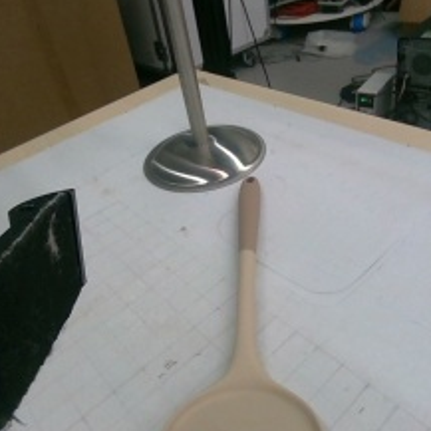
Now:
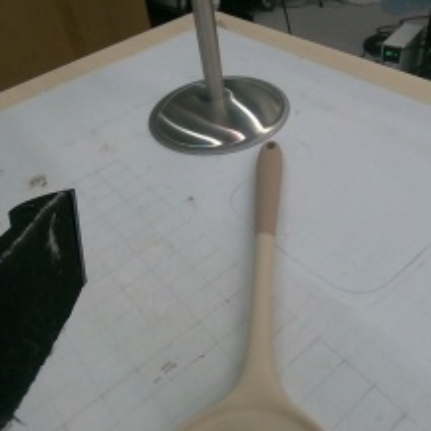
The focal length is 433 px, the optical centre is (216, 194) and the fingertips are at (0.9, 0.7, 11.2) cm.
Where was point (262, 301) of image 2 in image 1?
[246, 305]
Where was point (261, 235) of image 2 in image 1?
[243, 252]
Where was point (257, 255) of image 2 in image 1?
[240, 268]
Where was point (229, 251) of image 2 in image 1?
[217, 268]
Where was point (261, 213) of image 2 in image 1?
[243, 235]
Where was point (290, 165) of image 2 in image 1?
[268, 196]
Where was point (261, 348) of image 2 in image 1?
[246, 342]
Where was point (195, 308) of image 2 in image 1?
[191, 316]
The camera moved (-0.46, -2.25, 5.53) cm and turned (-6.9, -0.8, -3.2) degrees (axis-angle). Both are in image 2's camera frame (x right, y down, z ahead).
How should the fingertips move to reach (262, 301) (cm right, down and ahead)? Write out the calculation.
Match in image 1: (246, 305)
Lens distortion: small
Corrected for the turn = (246, 305) rotated by (6.9, 0.8, 3.2) degrees = (247, 253)
Disparity in y = 253 − 301 = -48 px
Pixels from centre = 253 − 194 = 59 px
Depth = (focal length × move down − pixels from centre × move ahead) / disparity = (433 × (-2.25) − 59 × 5.53) / (-48) = (-974.25 − 326.27) / (-48) = -1300.52 / (-48) = 27.1 cm
Right of the camera = (x − centre x) × depth / focal length = (262 − 216) × 27.1 / 433 = 2.9 cm
Down from the camera = (y − centre y) × depth / focal length = (301 − 194) × 27.1 / 433 = 6.7 cm
From the fingertips = (right, down, depth) − fingertips = (2.9, 6.7, 27.1) − (0.9, 0.7, 11.2) = (2.0, 6.0, 15.9) cm
Between the fingers? no
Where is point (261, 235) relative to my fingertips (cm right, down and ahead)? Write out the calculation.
Match in image 1: (243, 252)
Lens distortion: small
Corrected for the turn = (243, 252) rotated by (6.9, 0.8, 3.2) degrees = (247, 201)
Disparity in y = 201 − 235 = -34 px
Pixels from centre = 201 − 194 = 7 px
Depth = (focal length × move down − pixels from centre × move ahead) / disparity = (433 × (-2.25) − 7 × 5.53) / (-34) = (-974.25 − 38.71) / (-34) = -1012.96 / (-34) = 29.8 cm
Right of the camera = (x − centre x) × depth / focal length = (261 − 216) × 29.8 / 433 = 3.1 cm
Down from the camera = (y − centre y) × depth / focal length = (235 − 194) × 29.8 / 433 = 2.8 cm
From the fingertips = (right, down, depth) − fingertips = (3.1, 2.8, 29.8) − (0.9, 0.7, 11.2) = (2.2, 2.1, 18.6) cm
Between the fingers? no
